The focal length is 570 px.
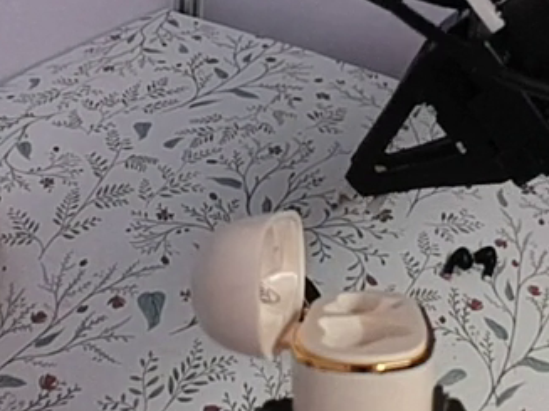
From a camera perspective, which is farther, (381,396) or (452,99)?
(452,99)

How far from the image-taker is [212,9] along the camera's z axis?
0.840 m

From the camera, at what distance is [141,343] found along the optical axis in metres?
0.360

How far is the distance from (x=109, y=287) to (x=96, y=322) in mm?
33

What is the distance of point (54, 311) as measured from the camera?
0.371 meters

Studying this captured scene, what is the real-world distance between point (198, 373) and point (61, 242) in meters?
0.157

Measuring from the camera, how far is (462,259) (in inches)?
16.95

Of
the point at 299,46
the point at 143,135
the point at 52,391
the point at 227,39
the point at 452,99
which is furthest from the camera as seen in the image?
the point at 299,46

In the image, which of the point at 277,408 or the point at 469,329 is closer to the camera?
the point at 277,408

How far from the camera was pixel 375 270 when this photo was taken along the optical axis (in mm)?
426

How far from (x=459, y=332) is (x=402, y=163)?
0.563 feet

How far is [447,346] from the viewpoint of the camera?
37.1 centimetres

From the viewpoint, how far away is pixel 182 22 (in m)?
0.771

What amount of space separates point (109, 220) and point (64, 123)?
15.9 cm

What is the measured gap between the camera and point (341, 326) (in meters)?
0.084

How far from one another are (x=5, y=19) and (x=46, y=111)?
12.4 cm

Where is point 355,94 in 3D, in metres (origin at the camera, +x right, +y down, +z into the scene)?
(0.092, -0.127, 0.643)

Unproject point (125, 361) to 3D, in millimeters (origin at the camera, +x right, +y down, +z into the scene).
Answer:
(-95, 99, 347)

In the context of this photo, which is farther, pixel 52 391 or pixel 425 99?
pixel 52 391

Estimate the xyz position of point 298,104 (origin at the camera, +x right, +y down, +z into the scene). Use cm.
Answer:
(2.5, -10.9, 61.3)

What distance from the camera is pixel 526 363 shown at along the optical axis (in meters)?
0.359

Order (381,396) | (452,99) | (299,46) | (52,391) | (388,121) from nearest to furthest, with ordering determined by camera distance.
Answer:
(381,396), (452,99), (388,121), (52,391), (299,46)

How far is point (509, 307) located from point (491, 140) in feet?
0.741
